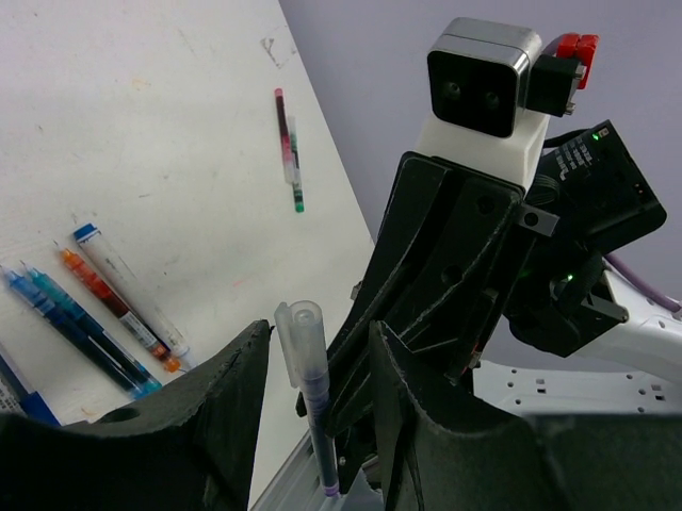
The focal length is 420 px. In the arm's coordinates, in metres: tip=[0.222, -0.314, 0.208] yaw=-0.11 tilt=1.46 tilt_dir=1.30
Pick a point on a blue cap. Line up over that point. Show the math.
Blue cap: at (88, 229)
Going straight down, the gripper lands at: (52, 397)
Gap right in the image: about -0.019 m, after correcting for the viewing angle (in raw pixels, the point is right of the landing spot)
Gap up in the image: about 0.105 m
Image right, in the arm's axes = (cos(yaw), sin(yaw)) = (cos(-0.11), sin(-0.11)) = (0.994, -0.110)
Image up, in the arm's axes = (-sin(yaw), cos(yaw)) = (0.110, 0.994)
Move = gap right * image right + gap up * image up = -0.019 * (0.994, -0.110) + 0.105 * (0.110, 0.994) = (-0.007, 0.106) m
New position = tip + move = (0.222, -0.314) + (-0.007, 0.106) = (0.215, -0.208) m
Distance to move = sqrt((-0.007)^2 + 0.106^2) = 0.106 m
Lined up before moving (within 0.02 m)? 0.106 >= 0.02, so no
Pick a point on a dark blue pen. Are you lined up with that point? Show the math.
Dark blue pen: at (19, 284)
Going straight down, the gripper lands at: (52, 397)
Gap right in the image: about -0.040 m
Gap up in the image: about 0.056 m
Image right, in the arm's axes = (cos(yaw), sin(yaw)) = (cos(-0.11), sin(-0.11)) = (0.994, -0.110)
Image up, in the arm's axes = (-sin(yaw), cos(yaw)) = (0.110, 0.994)
Move = gap right * image right + gap up * image up = -0.040 * (0.994, -0.110) + 0.056 * (0.110, 0.994) = (-0.034, 0.060) m
New position = tip + move = (0.222, -0.314) + (-0.034, 0.060) = (0.188, -0.254) m
Distance to move = sqrt((-0.034)^2 + 0.060^2) = 0.069 m
Lined up (within 0.02 m)? 0.069 >= 0.02, so no
